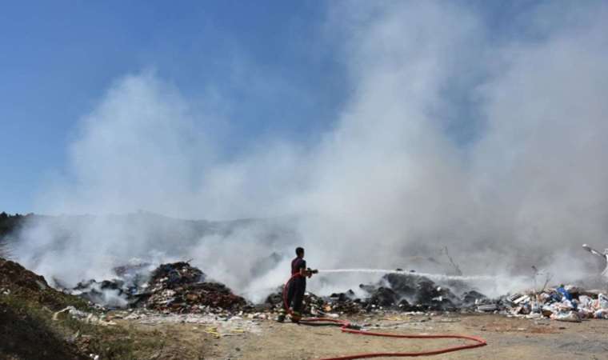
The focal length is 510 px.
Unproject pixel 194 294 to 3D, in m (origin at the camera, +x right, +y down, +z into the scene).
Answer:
(-2.97, 3.12, 13.96)

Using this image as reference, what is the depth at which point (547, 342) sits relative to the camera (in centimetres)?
861

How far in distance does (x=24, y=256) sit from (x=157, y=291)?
1049cm

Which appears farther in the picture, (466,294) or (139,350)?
(466,294)

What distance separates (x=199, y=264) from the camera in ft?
70.3

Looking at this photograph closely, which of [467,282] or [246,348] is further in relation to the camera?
[467,282]

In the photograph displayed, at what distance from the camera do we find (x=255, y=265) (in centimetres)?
2033

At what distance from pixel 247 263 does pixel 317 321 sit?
9.75 metres

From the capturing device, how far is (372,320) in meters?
12.1

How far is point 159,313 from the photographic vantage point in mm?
12594

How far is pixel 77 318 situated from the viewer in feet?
28.2

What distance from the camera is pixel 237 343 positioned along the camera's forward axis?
8633mm

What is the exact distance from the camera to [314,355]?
7.90 metres

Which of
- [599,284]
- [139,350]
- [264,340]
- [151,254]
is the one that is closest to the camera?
[139,350]

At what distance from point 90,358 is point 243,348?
2568 millimetres

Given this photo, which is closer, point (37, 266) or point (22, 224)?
point (37, 266)

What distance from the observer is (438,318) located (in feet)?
40.2

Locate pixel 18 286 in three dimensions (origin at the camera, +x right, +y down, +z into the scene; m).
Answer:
(-5.01, 1.87, 8.99)

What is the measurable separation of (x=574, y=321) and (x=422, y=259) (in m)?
11.4

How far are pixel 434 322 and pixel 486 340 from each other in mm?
2755

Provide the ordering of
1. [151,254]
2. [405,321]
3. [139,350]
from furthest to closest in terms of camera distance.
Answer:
[151,254] > [405,321] > [139,350]

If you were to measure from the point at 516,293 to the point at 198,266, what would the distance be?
12.1 metres

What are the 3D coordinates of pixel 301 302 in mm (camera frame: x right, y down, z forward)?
(-63, 2733, 11500)
